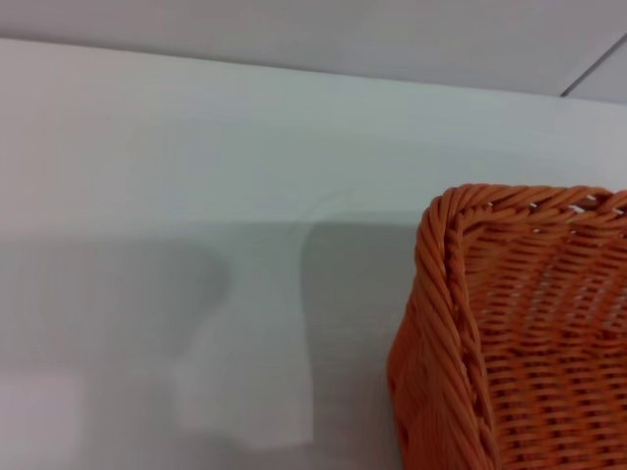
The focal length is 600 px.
Does the camera see point (231, 360) at a greater distance than point (596, 170)?
A) Yes
B) No
B)
Find the depth of point (428, 149).
A) 52.0 cm
B) 34.3 cm
B)
Which sits further from the lens, point (545, 283) or point (501, 119)?
A) point (501, 119)
B) point (545, 283)
A)
How far into the scene is point (55, 224), counting from the camera?
A) 25.2 cm
B) 9.3 cm
C) 15.3 cm
D) 5.7 cm
A)
Camera-to-point (119, 278) range?
A) 152.2 cm
B) 83.3 cm
C) 45.6 cm
D) 25.0 cm
D)
Length of the straight line joining point (231, 360) and point (119, 278)?
A) 2.8 cm
B) 4.1 cm
C) 5.8 cm
D) 2.0 cm
C)
